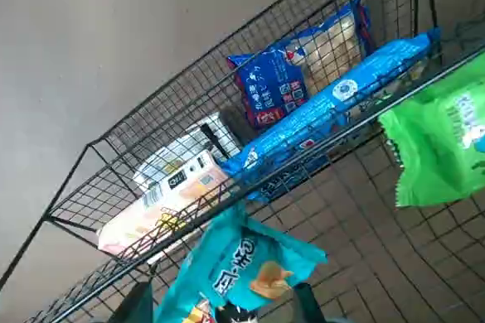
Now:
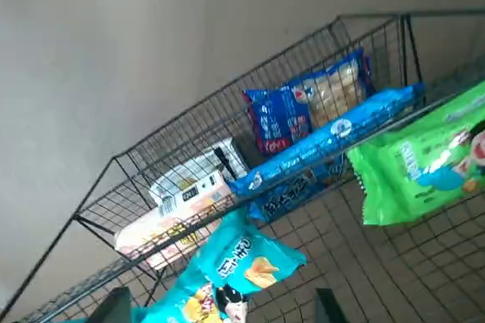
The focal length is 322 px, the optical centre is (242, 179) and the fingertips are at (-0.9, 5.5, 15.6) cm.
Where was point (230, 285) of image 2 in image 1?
[233, 302]
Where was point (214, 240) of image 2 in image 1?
[205, 245]
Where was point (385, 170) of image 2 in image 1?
[432, 134]
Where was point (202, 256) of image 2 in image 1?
[192, 268]
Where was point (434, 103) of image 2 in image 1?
[484, 43]
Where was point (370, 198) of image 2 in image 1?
[407, 173]
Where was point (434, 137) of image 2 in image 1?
out of view
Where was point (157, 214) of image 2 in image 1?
[142, 206]
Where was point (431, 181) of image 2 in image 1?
out of view
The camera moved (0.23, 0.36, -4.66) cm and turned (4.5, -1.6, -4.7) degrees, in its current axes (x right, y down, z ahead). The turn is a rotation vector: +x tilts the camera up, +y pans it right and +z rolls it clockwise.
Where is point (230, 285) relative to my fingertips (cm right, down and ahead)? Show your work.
Same point in image 1: (233, 302)
Lens distortion: small
Without the rotation = (233, 302) rotated by (-4.5, 1.6, 4.7) degrees = (230, 331)
Shift in y = 331 - 285 = 46 px
Pixels from centre = 331 - 179 = 152 px
Depth = (focal length · move down - pixels from centre · move ahead) / shift = (322 · 0.36 - 152 · (-4.66)) / 46 = (115.92 - (-708.32)) / 46 = 824.24 / 46 = 17.9 cm
Right of the camera = (x - centre x) · depth / focal length = (230 - 242) · 17.9 / 322 = -0.7 cm
Down from the camera = (y - centre y) · depth / focal length = (285 - 179) · 17.9 / 322 = 5.9 cm
From the fingertips = (right, down, depth) - fingertips = (-0.7, 5.9, 17.9) - (-0.9, 5.5, 15.6) = (0.2, 0.4, 2.3) cm
Between the fingers? no
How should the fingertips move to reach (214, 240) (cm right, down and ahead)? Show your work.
Same point in image 1: (205, 245)
Lens distortion: small
Without the rotation = (205, 245) rotated by (-4.5, 1.6, 4.7) degrees = (207, 269)
Shift in y = 269 - 240 = 29 px
Pixels from centre = 269 - 179 = 90 px
Depth = (focal length · move down - pixels from centre · move ahead) / shift = (322 · 0.36 - 90 · (-4.66)) / 29 = (115.92 - (-419.4)) / 29 = 535.32 / 29 = 18.5 cm
Right of the camera = (x - centre x) · depth / focal length = (214 - 242) · 18.5 / 322 = -1.6 cm
Down from the camera = (y - centre y) · depth / focal length = (240 - 179) · 18.5 / 322 = 3.5 cm
From the fingertips = (right, down, depth) - fingertips = (-1.6, 3.5, 18.5) - (-0.9, 5.5, 15.6) = (-0.7, -2.0, 2.9) cm
Between the fingers? no
